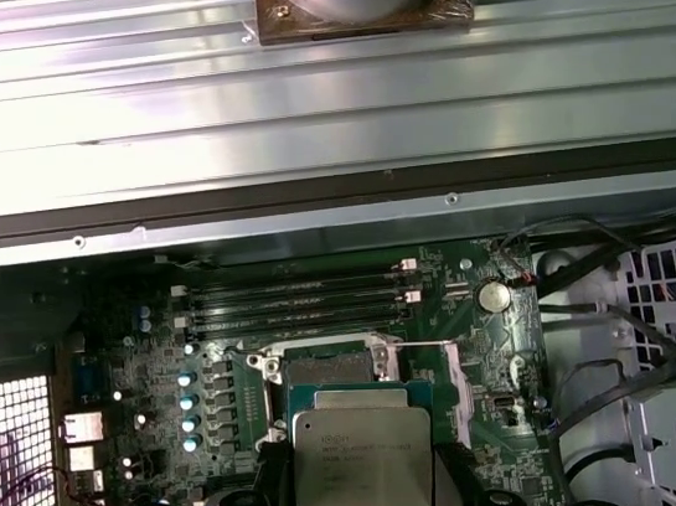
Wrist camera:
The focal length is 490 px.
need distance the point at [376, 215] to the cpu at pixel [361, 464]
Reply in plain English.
A straight line from the point at [376, 215] to the cpu at pixel [361, 464] would be 9 centimeters long.
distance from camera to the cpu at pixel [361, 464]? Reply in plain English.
Looking through the camera, the cpu at pixel [361, 464] is about 15 centimeters away.
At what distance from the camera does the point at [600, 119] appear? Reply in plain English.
The distance from the camera to the point at [600, 119] is 35 centimeters.
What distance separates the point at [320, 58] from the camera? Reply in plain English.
The point at [320, 58] is at a depth of 36 centimeters.
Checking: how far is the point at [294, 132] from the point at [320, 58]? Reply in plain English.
Straight-line distance, the point at [294, 132] to the point at [320, 58]: 6 centimeters.
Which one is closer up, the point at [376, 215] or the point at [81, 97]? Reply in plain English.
In the depth comparison of the point at [376, 215] and the point at [81, 97], the closer one is the point at [376, 215].
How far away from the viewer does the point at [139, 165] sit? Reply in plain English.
Relative to the camera, the point at [139, 165] sits at a depth of 35 centimeters.
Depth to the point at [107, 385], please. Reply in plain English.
The estimated depth of the point at [107, 385] from the camera is 32 centimeters.
